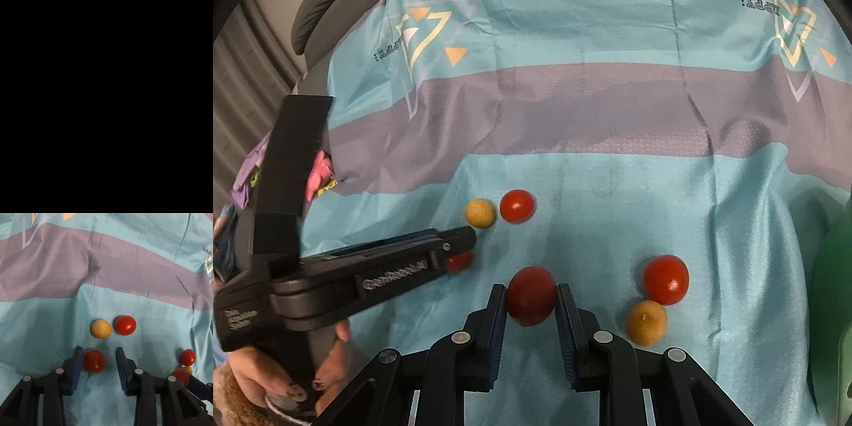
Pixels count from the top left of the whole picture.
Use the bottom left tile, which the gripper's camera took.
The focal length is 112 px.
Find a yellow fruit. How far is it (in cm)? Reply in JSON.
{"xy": [101, 328], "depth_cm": 13.8}
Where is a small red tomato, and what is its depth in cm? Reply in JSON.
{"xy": [94, 361], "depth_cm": 12.0}
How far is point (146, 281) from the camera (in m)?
0.19
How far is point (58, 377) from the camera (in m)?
0.07
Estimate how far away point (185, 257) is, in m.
0.23
